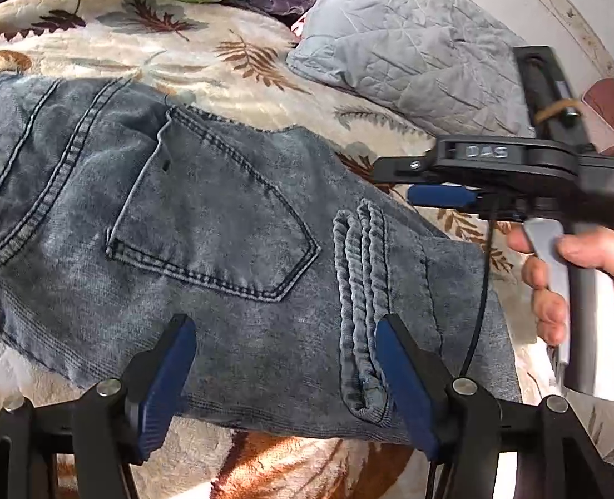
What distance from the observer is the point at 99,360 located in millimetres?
105

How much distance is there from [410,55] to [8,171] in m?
0.55

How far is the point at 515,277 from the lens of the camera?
0.41 metres

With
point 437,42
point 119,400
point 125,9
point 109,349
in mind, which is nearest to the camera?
point 119,400

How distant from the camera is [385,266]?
0.24 m

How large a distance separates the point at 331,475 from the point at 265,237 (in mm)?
150

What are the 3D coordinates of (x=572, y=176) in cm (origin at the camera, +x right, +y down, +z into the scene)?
(13.1, -3.3, 12.7)

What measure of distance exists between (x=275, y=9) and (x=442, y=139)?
23.54 inches

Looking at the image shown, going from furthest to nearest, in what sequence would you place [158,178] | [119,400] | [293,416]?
[158,178] → [293,416] → [119,400]

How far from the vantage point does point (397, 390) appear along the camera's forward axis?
0.10 metres

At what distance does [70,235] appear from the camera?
5.16 inches

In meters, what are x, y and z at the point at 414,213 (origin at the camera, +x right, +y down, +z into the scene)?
(0.106, -0.034, 0.325)

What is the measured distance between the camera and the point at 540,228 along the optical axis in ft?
0.56

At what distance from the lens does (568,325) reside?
0.15 m

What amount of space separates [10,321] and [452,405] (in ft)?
0.50

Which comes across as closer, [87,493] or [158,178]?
[87,493]

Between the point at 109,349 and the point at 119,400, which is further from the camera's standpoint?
the point at 109,349

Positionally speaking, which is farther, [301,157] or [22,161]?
[301,157]

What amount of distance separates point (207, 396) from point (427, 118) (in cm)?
57.1

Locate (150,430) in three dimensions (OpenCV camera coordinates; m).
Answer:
(-0.036, 0.044, 0.067)

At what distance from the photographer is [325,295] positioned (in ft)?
0.70

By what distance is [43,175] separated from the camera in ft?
0.45

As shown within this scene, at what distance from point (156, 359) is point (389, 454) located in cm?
16.9
